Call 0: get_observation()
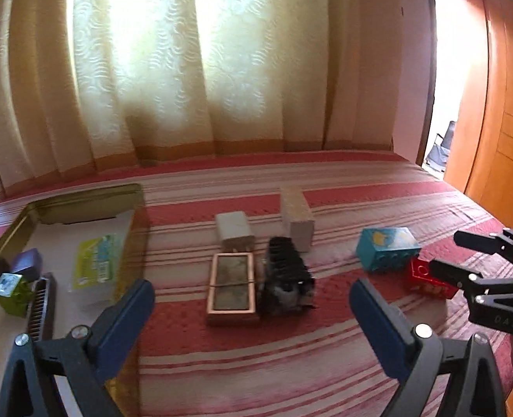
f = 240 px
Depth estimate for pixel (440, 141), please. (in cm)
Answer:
Approximately 323.4 cm.
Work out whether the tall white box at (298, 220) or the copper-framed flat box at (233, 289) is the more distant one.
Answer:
The tall white box.
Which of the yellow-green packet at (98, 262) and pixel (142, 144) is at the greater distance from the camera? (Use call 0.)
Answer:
Pixel (142, 144).
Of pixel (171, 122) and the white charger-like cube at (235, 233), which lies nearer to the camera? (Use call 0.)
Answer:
The white charger-like cube at (235, 233).
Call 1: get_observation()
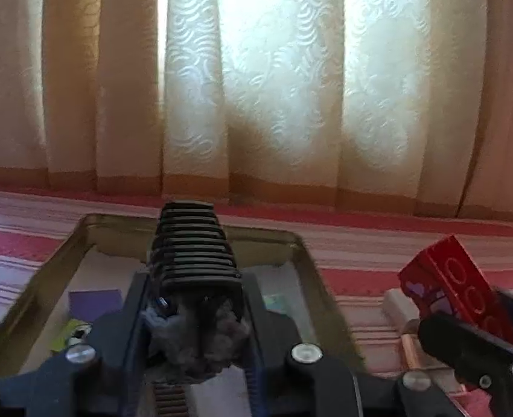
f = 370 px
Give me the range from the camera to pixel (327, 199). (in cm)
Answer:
Approximately 54.5 cm.
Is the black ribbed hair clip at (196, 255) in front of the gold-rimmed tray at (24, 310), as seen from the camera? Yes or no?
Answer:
Yes.
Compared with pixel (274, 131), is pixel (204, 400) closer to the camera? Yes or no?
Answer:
Yes.
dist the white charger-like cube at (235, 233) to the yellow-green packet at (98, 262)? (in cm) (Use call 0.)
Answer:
Approximately 13.9 cm.
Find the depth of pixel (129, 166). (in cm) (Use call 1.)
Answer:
Approximately 47.0 cm.
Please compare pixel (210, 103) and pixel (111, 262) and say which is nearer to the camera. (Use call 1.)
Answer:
Pixel (111, 262).
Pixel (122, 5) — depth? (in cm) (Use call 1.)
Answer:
Approximately 37.5 cm.
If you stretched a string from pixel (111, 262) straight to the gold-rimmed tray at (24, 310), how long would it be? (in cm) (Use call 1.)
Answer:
Approximately 13.0 cm.
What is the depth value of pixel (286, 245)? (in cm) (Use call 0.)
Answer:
Approximately 20.0 cm.
